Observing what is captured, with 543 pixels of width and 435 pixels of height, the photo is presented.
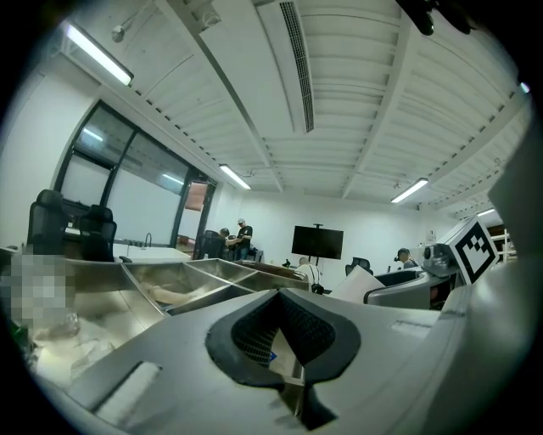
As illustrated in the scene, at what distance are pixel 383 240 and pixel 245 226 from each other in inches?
154.89

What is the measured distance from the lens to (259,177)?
12.051 ft

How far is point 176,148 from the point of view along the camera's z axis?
2.16m

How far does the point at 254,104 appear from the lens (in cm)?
111.9

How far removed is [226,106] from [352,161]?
237.1 centimetres

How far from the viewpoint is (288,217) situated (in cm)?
371.0

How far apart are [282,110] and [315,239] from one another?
2.69m

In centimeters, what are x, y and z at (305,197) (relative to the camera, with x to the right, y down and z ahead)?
(94.5, -60.6, 372.6)

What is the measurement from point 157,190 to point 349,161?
3953mm

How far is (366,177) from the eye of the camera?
8.093ft

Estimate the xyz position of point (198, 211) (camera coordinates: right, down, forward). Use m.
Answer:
(-2.183, -0.196, 3.414)

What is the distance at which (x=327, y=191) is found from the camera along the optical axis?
3.60m

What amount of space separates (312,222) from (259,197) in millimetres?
1814

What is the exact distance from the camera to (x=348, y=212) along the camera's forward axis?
3374 mm

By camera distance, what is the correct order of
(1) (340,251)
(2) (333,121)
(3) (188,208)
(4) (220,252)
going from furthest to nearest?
(3) (188,208) → (1) (340,251) → (4) (220,252) → (2) (333,121)

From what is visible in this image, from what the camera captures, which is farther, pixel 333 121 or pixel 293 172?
pixel 293 172

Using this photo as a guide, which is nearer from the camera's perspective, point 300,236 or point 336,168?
point 336,168

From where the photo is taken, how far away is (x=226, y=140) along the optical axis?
2.22 metres

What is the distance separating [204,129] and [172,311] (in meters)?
2.77

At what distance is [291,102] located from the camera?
1094mm

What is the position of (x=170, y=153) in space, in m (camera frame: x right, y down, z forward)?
(-2.291, -1.436, 2.217)

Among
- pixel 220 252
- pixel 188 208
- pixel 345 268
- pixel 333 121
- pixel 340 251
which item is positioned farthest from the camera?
pixel 188 208

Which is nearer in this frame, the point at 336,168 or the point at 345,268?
the point at 345,268
